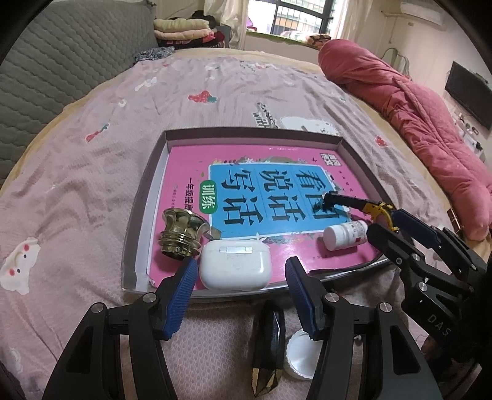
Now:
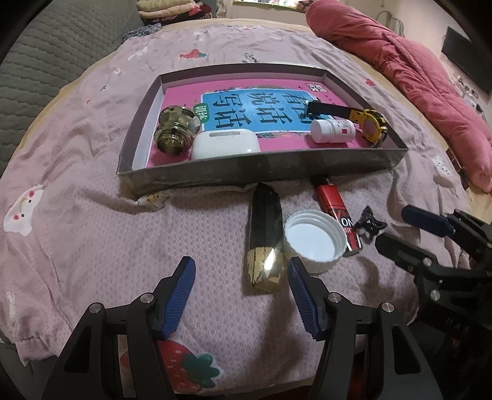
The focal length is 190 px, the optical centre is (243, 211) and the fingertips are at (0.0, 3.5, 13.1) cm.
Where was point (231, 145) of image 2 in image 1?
[242, 268]
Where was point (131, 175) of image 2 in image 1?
[136, 294]
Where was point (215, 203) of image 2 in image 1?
[221, 320]
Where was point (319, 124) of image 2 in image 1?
[334, 232]
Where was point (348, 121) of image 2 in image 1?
[362, 224]
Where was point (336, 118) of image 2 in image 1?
[350, 212]
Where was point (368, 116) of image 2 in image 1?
[382, 211]
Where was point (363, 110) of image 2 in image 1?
[378, 203]
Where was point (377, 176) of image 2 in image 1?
[380, 277]
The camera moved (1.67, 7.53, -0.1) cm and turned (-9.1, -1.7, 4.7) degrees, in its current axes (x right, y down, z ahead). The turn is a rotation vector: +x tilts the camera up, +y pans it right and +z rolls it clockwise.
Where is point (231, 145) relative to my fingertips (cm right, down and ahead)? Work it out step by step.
In image 1: (242, 268)
Lens distortion: small
Corrected for the turn = (242, 268) rotated by (9.1, 1.7, -4.7) degrees = (251, 236)
Parallax in y = 236 - 145 = 91 px
Pixels from centre = 236 - 211 = 25 px
Depth = (focal length * move down - pixels from centre * move ahead) / parallax = (190 * 7.53 - 25 * (-0.1)) / 91 = (1430.7 - (-2.5)) / 91 = 1433.2 / 91 = 15.7 cm
Right of the camera ~ -1.0 cm
Down from the camera ~ -5.7 cm
Offset = (right, down, depth) - fingertips = (-1.0, -5.7, 15.7) - (0.0, 3.5, 13.1) = (-1.0, -9.2, 2.6) cm
Between the fingers? no
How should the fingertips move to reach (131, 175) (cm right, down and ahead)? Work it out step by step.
In image 1: (136, 294)
Lens distortion: too large to triangulate
Estimated depth ~ 12.6 cm
Right of the camera ~ -8.5 cm
Down from the camera ~ -2.7 cm
Offset = (right, down, depth) - fingertips = (-8.5, -2.7, 12.6) - (0.0, 3.5, 13.1) = (-8.5, -6.2, -0.5) cm
Between the fingers? no
